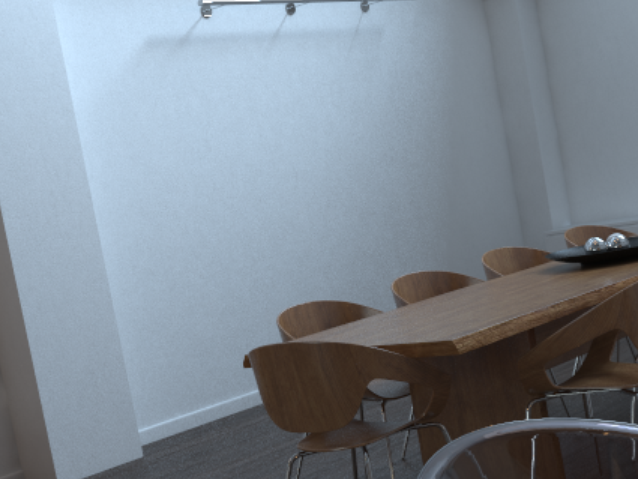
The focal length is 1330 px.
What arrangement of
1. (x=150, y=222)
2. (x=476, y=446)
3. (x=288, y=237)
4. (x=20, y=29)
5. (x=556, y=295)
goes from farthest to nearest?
(x=288, y=237) > (x=150, y=222) > (x=20, y=29) > (x=556, y=295) > (x=476, y=446)

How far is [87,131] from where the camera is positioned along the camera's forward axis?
780cm

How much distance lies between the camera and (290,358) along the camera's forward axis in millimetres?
4337

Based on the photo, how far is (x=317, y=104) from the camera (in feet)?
30.6

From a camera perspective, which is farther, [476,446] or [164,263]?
[164,263]

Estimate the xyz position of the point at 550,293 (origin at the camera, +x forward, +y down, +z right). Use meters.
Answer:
(5.10, 0.21, 0.89)

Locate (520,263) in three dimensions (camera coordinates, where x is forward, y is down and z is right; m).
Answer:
(6.94, 0.13, 1.05)

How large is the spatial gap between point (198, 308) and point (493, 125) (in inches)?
143

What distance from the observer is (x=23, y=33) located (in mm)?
7175

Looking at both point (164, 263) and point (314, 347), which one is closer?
point (314, 347)

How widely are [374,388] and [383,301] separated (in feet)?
13.4

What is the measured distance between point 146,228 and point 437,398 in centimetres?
384

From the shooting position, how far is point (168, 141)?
27.1ft

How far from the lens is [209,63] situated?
28.2ft

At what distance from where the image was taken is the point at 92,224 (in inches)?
290

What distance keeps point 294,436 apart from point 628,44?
4.89 meters

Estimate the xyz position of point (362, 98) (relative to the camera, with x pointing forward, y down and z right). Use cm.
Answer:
(968, -101, 31)

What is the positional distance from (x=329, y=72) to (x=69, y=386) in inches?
132

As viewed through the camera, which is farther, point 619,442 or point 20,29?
point 20,29

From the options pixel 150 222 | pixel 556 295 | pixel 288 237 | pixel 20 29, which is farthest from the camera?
pixel 288 237

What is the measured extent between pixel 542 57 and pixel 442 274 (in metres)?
5.04

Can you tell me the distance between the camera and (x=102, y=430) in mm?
7256

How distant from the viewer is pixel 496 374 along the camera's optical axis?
16.5 feet
